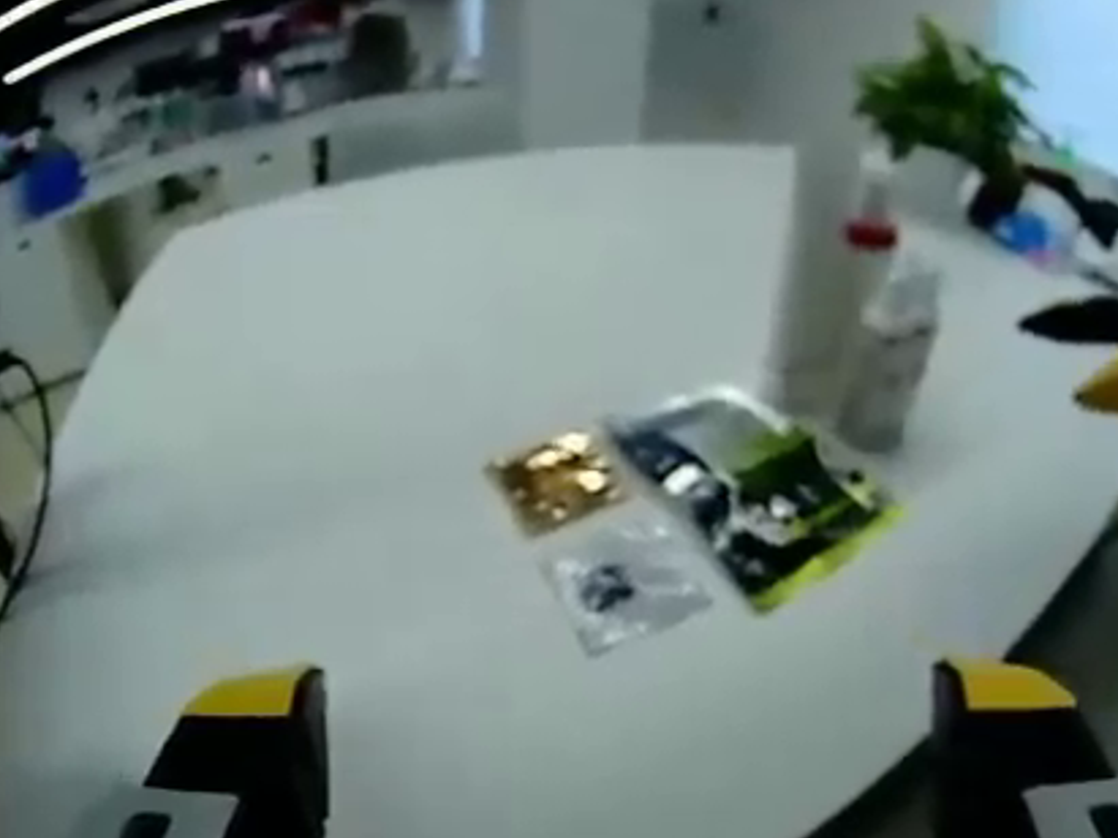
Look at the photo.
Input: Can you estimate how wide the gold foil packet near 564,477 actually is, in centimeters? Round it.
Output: I'd estimate 6 centimeters.
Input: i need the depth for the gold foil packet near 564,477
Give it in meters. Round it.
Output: 0.33 meters.
